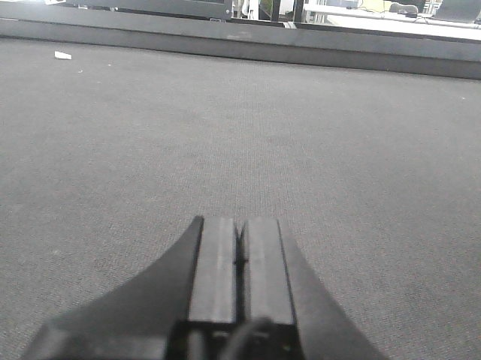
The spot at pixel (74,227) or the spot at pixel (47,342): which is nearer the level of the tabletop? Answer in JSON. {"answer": "spot at pixel (74,227)"}
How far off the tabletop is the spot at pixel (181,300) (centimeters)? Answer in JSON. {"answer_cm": 13.9}
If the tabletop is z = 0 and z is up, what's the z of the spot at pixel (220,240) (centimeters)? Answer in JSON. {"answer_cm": 13.1}
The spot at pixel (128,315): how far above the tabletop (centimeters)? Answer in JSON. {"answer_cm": 14.2}
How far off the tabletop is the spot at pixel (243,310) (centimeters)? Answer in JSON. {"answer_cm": 13.3}
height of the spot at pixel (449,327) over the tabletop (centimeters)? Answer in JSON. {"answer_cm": 0.0}
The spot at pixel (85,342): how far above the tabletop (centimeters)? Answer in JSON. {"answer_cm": 14.5}
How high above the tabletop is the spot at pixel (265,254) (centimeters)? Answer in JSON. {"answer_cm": 13.3}
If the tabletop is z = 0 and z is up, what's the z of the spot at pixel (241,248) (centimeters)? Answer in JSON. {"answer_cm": 13.1}
